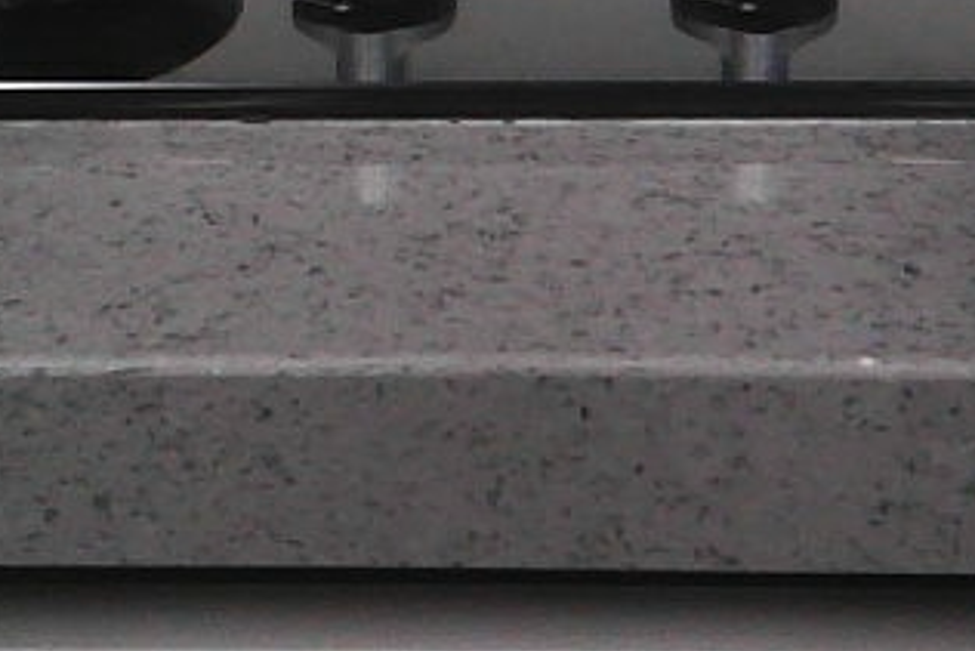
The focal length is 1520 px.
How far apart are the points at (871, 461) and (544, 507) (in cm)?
5.2
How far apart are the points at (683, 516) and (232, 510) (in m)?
0.073
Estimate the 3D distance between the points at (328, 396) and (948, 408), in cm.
9.6
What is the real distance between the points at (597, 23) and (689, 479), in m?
0.625
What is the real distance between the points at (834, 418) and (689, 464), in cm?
2.4
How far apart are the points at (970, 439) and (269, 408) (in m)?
0.110
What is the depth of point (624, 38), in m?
0.858
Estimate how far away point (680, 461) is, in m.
0.239
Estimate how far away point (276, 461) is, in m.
0.241
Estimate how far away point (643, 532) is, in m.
0.245
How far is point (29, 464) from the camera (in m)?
0.242
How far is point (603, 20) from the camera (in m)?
0.855
